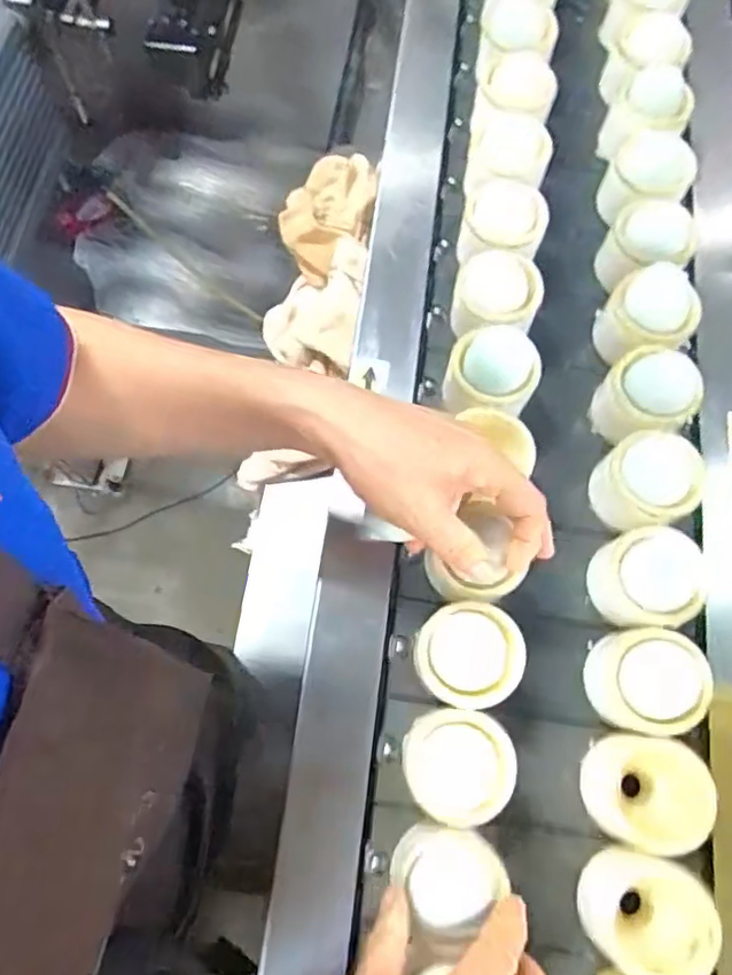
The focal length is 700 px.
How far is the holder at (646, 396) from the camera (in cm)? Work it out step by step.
Edge pixels: (591, 399), (702, 399)
Physical span ≈ 7.7 cm
Apparent span = 702 - 591 = 111 px
Distance = focal length × physical span / apparent span = 700 × 7.7 / 111 = 48.6 cm
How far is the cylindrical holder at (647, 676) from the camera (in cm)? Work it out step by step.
Edge pixels: (583, 682), (713, 682)
Physical span ≈ 7.8 cm
Apparent span = 713 - 583 = 130 px
Distance = focal length × physical span / apparent span = 700 × 7.8 / 130 = 42.0 cm
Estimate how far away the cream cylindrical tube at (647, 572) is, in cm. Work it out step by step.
Edge pixels: (586, 580), (707, 580)
Physical span ≈ 7.7 cm
Apparent span = 707 - 586 = 121 px
Distance = focal length × physical span / apparent span = 700 × 7.7 / 121 = 44.5 cm
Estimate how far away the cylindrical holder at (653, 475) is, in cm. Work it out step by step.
Edge pixels: (588, 482), (704, 481)
Physical span ≈ 7.7 cm
Apparent span = √((704 - 588)² + (482 - 481)²) = 116 px
Distance = focal length × physical span / apparent span = 700 × 7.7 / 116 = 46.5 cm
